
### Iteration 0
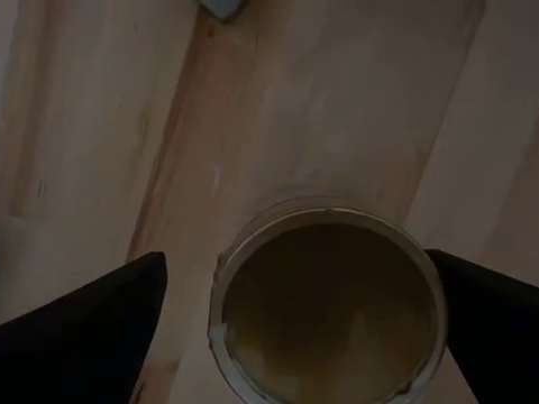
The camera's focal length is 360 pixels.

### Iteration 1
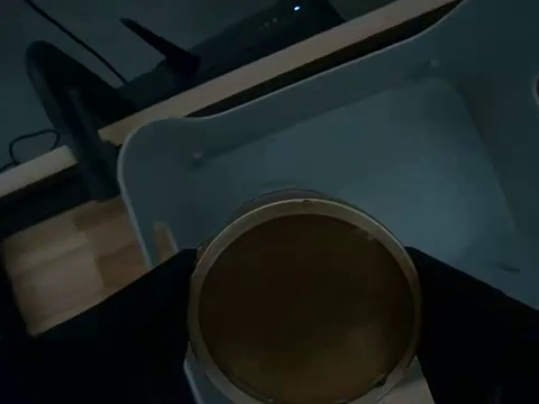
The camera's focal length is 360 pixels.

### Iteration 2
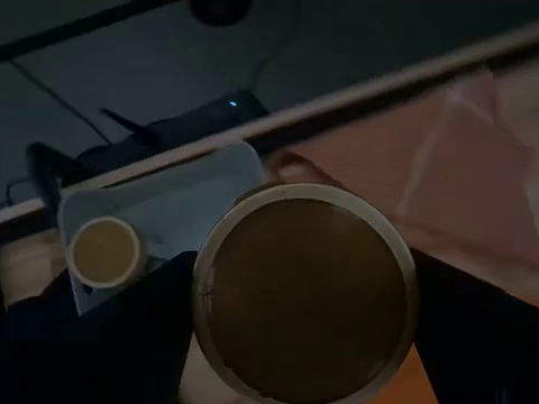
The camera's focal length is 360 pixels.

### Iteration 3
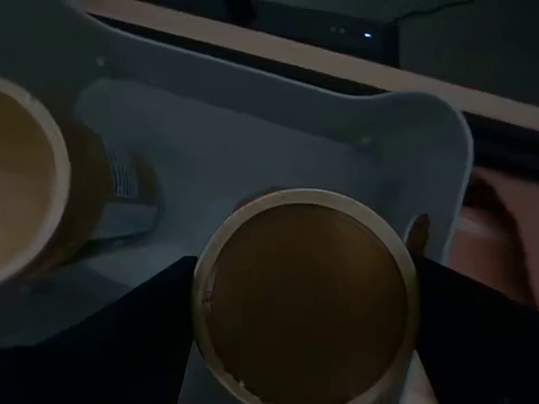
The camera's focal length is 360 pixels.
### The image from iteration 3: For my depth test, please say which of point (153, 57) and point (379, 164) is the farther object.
point (379, 164)

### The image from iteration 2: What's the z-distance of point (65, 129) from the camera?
132 cm

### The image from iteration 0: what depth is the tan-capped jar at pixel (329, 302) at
9 cm

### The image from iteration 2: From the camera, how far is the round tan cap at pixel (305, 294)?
9 cm

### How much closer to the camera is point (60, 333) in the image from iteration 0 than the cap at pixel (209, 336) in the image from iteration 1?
3 cm

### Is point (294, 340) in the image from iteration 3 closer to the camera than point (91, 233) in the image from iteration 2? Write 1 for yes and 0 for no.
1

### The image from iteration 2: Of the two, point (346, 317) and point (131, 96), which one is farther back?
point (131, 96)

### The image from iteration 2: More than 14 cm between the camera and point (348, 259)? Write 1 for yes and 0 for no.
0

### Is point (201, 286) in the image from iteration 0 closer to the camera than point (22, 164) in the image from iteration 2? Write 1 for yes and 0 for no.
1

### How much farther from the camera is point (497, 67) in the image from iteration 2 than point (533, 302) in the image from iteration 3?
25 cm

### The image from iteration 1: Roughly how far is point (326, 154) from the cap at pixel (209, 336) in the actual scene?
16 cm

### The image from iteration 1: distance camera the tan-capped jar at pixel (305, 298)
9 cm

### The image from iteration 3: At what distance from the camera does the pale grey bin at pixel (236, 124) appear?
20 cm

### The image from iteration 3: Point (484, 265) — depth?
18 cm

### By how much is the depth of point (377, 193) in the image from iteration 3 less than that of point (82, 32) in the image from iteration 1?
92 cm

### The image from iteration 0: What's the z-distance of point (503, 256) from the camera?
20 cm

